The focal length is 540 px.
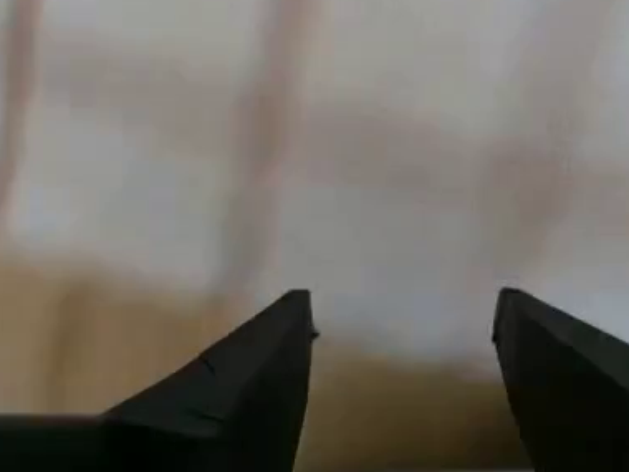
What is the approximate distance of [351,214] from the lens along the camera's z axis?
0.129 m

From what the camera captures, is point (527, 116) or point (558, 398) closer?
point (558, 398)

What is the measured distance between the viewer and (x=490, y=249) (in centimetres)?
12.8

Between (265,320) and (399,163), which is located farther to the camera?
(399,163)

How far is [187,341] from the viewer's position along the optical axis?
0.142 metres

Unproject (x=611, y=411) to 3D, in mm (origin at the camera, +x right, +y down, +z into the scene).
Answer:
(36, 22, 64)

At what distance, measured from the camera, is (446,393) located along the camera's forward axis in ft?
0.455

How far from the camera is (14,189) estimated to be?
0.135m

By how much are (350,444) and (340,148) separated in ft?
0.259

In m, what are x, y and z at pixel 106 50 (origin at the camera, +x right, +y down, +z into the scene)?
(-0.048, -0.043, 0.125)

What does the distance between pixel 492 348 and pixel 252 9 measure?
10.0 cm

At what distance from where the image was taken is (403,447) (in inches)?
5.65

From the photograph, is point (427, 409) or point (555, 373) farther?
point (427, 409)

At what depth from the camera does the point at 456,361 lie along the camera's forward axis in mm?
136

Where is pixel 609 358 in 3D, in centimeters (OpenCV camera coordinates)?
(4.0, 1.7, 7.1)

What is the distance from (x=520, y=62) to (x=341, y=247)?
0.195 ft

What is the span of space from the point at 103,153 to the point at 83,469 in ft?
0.351

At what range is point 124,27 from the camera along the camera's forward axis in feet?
0.404

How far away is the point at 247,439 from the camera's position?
67 mm

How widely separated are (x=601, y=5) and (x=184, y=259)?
11.3cm

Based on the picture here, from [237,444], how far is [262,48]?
8.9cm
